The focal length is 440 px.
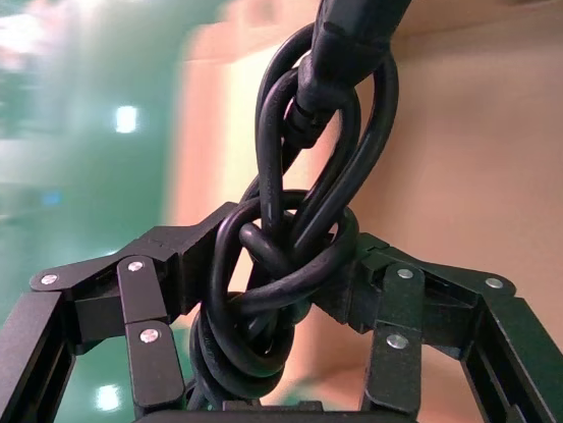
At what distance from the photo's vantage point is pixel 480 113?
0.842 feet

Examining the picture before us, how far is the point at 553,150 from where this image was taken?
23.9cm

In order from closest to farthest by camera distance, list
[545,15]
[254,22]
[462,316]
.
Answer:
[462,316] → [545,15] → [254,22]

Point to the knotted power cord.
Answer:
(280,259)

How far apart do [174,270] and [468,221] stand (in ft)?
0.63

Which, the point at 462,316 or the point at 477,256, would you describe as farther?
the point at 477,256

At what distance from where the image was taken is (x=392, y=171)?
287 mm

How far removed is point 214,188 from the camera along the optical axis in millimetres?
374

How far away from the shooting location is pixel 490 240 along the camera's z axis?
0.26 metres

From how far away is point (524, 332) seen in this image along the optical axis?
10.6 cm

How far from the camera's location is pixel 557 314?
0.799 ft

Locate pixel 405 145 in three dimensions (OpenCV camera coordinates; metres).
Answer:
(0.074, -0.041, 0.281)

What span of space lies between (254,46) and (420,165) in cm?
15.5

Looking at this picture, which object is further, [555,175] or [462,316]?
[555,175]

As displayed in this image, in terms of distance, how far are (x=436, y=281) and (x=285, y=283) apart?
4.1 centimetres

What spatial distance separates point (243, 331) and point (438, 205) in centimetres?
17.3

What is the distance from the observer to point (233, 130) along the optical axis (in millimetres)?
356

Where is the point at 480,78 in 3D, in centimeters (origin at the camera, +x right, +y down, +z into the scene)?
(10.7, -7.3, 25.5)
